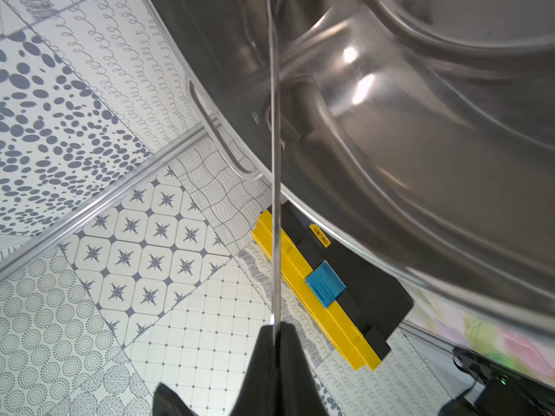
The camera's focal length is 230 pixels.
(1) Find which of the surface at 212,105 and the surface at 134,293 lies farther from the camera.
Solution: surface at 134,293
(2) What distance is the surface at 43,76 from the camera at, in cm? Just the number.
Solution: 32.2
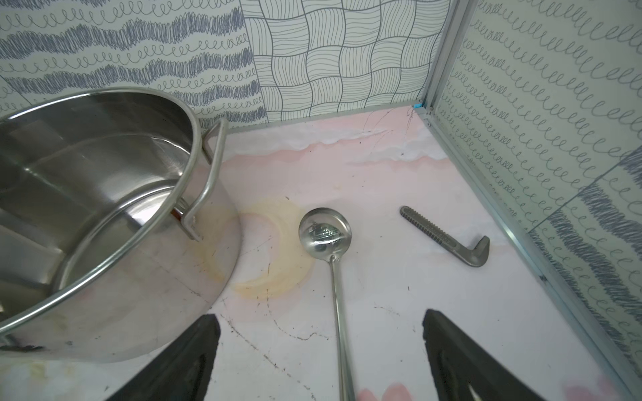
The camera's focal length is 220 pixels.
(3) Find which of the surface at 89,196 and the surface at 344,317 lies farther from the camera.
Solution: surface at 89,196
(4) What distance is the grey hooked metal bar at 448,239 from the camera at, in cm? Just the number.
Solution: 31.8
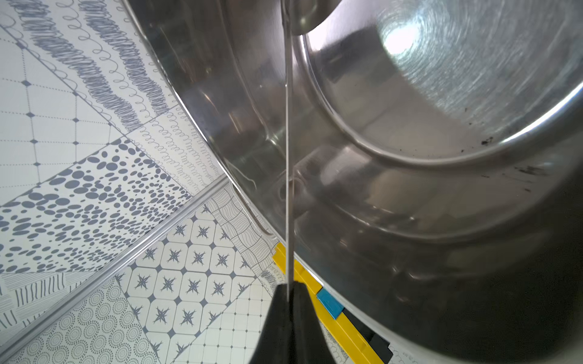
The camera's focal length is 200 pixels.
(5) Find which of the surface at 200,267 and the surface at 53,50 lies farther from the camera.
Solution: surface at 200,267
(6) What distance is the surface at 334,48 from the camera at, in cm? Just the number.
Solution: 23.3
